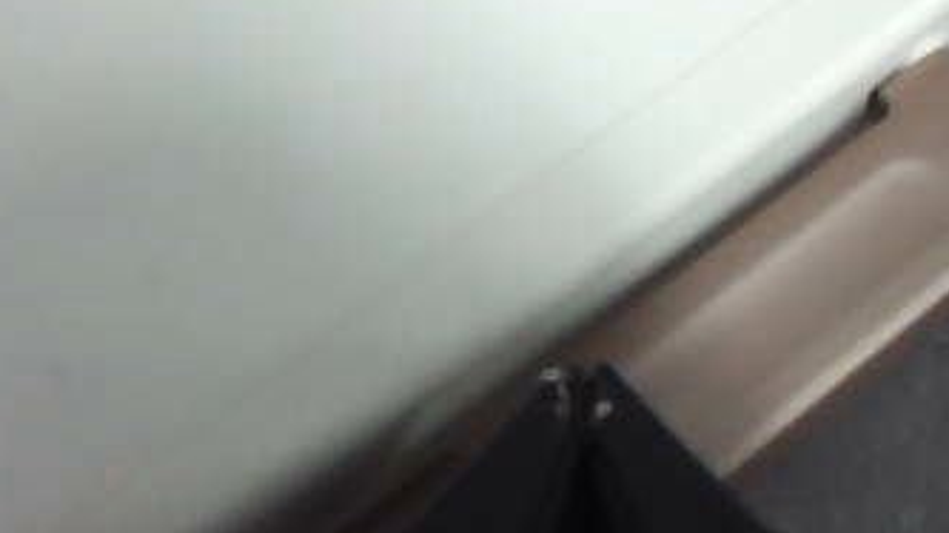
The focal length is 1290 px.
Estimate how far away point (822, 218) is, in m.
0.167
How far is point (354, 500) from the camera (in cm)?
14.7
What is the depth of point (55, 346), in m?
0.144
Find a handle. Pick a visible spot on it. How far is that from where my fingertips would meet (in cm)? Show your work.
Where the fingertips would meet: pixel (593, 461), depth ≈ 12.3 cm
Handle: pixel (864, 263), depth ≈ 16.4 cm
Ahead = object depth − fingertip depth = 16.4 − 12.3 = 4.1 cm
Right of the fingertips ≈ 3.5 cm
Down from the fingertips ≈ -1.5 cm
Total distance = √(ahead² + right² + down²) = √(4.1² + 3.5² + (-1.5)²) = 5.6 cm
